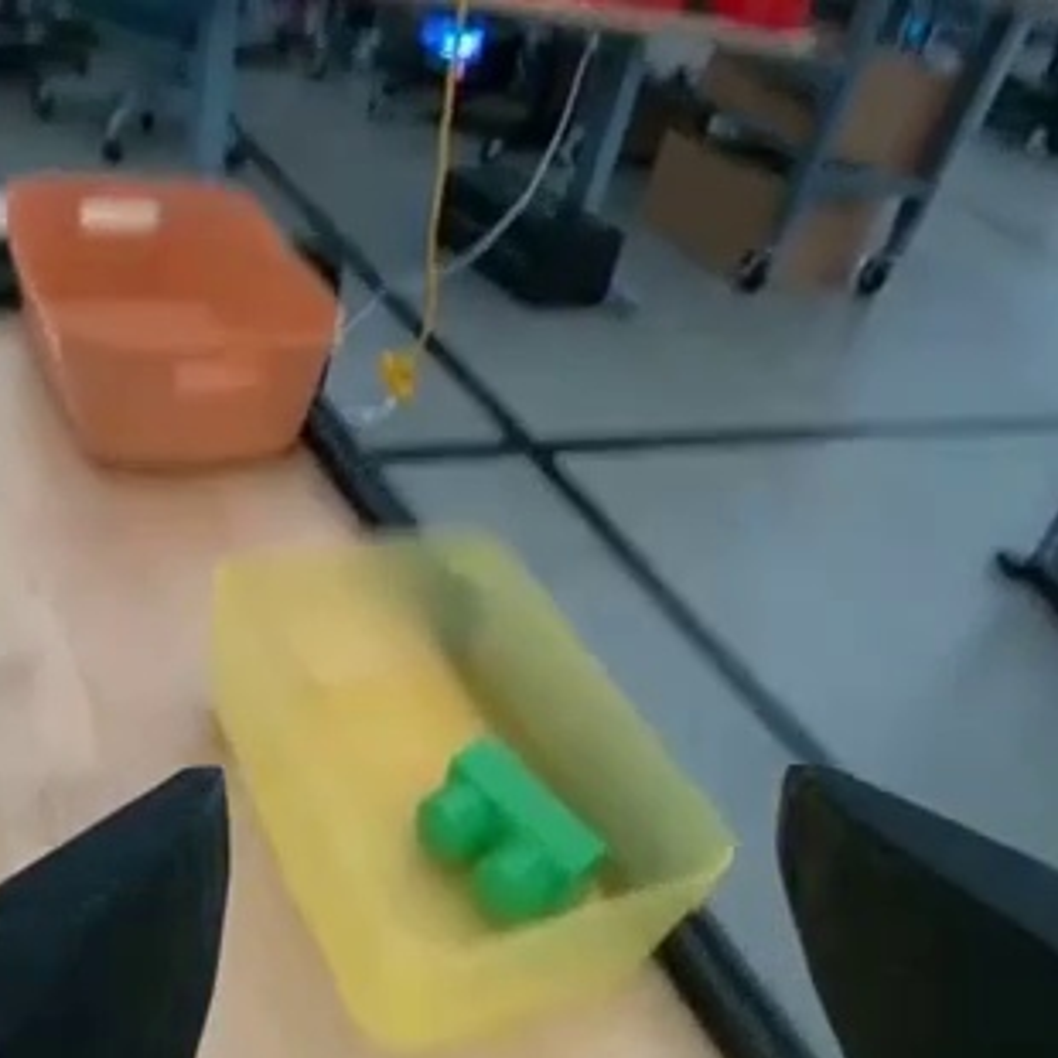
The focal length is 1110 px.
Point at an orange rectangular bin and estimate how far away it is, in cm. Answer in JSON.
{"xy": [179, 308], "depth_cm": 68.4}
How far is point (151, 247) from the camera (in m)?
0.665
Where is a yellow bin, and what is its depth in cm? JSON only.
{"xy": [401, 646], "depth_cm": 47.5}
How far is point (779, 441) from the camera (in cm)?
267.2
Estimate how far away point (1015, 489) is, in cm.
271.6
